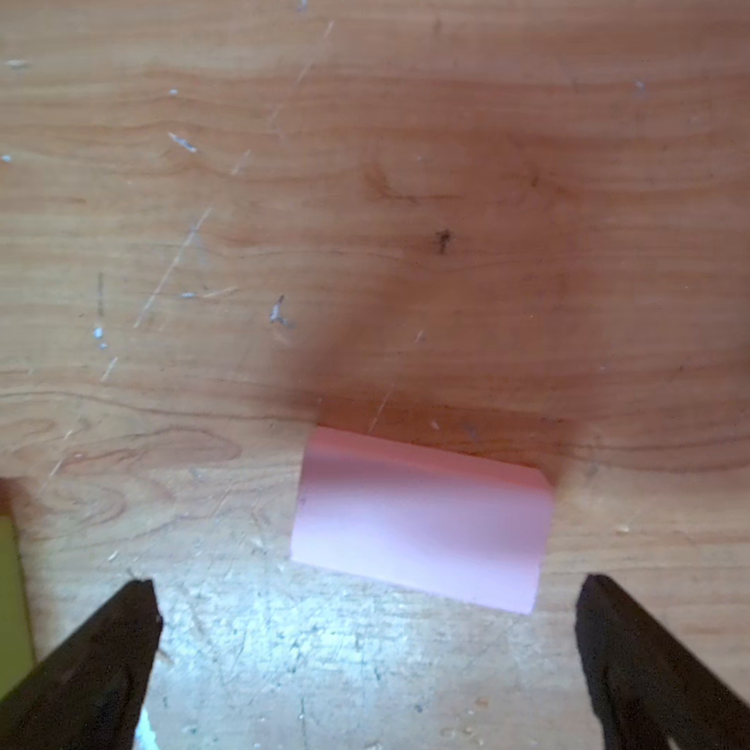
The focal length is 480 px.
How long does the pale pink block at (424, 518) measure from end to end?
Approximately 5.9 centimeters.
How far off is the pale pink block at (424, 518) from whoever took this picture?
Approximately 11.2 centimeters.
